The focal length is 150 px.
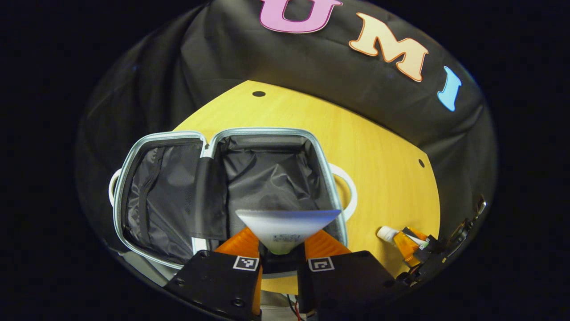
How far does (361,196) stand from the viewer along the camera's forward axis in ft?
1.078

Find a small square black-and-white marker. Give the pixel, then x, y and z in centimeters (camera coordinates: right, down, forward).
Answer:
[246,263], at (-2.1, 6.4, 5.9)

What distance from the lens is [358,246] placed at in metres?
0.247

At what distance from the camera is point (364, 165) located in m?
0.394

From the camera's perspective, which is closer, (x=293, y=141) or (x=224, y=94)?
(x=293, y=141)

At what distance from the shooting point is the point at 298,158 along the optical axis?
1.118 ft

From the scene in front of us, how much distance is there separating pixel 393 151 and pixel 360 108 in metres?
0.256

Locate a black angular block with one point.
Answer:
(213, 281)

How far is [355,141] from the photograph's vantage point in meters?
0.449

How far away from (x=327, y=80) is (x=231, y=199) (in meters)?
0.576

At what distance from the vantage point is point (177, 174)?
0.724 ft

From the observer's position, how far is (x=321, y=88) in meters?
0.513

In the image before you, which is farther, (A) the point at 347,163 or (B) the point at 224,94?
(B) the point at 224,94

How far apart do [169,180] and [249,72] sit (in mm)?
619

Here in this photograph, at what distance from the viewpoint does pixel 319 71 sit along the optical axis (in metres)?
0.440

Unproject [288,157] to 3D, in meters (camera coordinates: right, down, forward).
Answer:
(0.009, -0.015, 0.337)

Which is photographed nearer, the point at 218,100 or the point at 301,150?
the point at 301,150

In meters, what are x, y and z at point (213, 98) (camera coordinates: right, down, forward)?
(-0.407, -0.418, 0.666)

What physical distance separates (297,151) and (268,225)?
28.3cm
